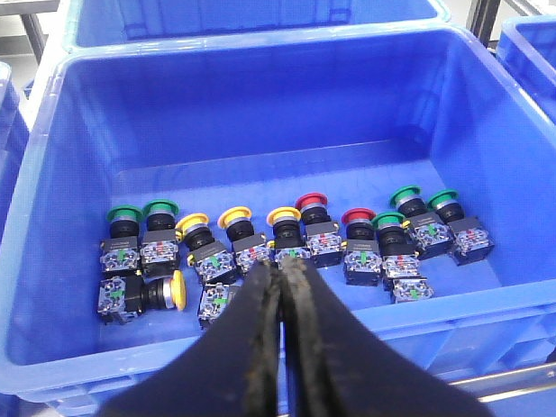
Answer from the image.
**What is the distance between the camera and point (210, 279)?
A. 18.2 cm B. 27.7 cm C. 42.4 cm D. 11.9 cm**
C

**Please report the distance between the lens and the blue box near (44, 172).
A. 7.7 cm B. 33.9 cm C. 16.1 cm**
B

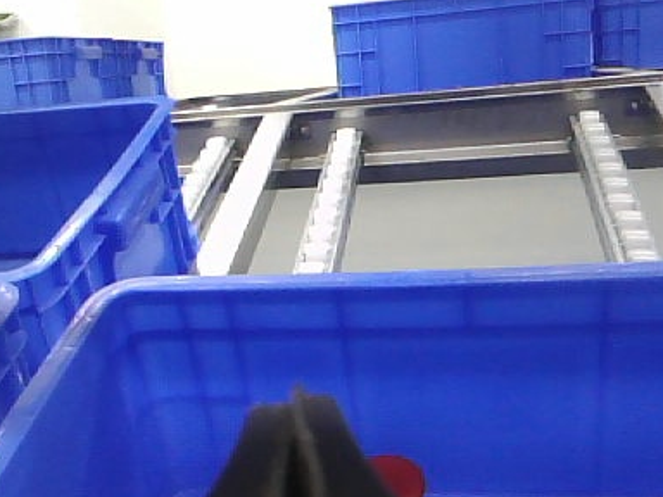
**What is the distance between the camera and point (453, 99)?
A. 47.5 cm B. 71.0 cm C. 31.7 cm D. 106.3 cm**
D

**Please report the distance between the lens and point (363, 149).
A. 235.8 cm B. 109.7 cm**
B

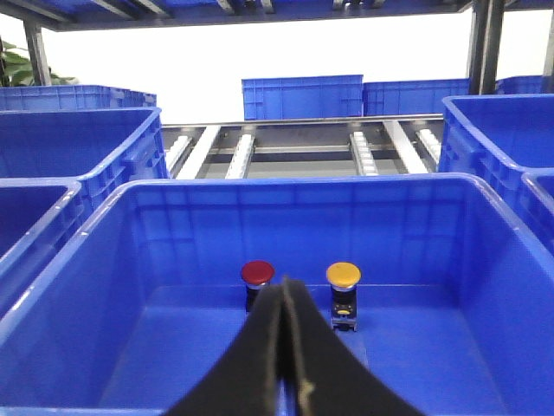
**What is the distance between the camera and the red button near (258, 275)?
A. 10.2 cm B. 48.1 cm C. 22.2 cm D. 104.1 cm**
B

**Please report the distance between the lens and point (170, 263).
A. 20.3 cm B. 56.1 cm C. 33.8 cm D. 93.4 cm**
B

